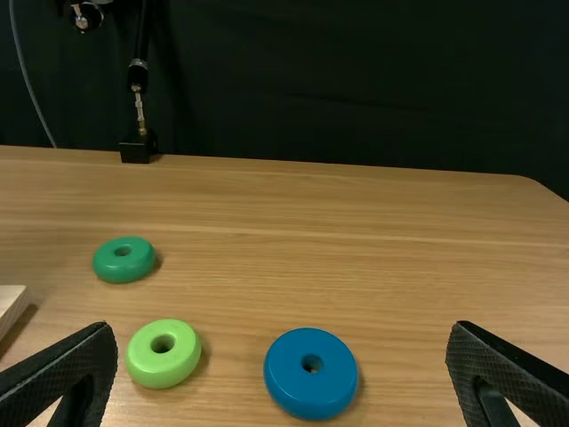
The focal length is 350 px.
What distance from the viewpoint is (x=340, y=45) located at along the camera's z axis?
0.611 metres

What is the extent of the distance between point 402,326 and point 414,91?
1.600 feet

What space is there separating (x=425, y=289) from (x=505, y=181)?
382 mm

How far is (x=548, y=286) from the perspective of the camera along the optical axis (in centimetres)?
36.4

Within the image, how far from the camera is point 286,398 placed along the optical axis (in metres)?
0.224

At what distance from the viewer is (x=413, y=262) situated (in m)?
0.387

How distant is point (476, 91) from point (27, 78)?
0.832m

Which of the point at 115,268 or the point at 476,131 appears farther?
the point at 476,131

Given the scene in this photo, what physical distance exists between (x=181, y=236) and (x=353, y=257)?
0.199 meters

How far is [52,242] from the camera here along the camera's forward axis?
38.0 cm

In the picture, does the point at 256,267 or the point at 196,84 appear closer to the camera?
the point at 256,267

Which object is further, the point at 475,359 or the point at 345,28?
the point at 345,28

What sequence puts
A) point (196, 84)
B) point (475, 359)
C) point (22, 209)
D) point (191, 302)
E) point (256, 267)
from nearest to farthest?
point (475, 359)
point (191, 302)
point (256, 267)
point (22, 209)
point (196, 84)

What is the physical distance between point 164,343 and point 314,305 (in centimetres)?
13.5

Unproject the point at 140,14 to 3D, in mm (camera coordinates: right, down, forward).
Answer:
(-239, -345, 588)

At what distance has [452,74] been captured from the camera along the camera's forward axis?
61.9 cm

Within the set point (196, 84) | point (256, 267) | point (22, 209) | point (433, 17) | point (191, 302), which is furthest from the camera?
point (196, 84)

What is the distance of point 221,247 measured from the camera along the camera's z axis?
0.389 m

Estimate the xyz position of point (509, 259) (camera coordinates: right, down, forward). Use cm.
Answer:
(27.2, 5.2, 40.3)

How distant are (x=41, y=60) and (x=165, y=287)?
564 mm

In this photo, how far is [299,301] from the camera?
1.066 ft

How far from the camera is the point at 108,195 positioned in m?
0.477

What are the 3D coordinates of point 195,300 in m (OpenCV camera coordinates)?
(-0.077, 0.079, 0.319)
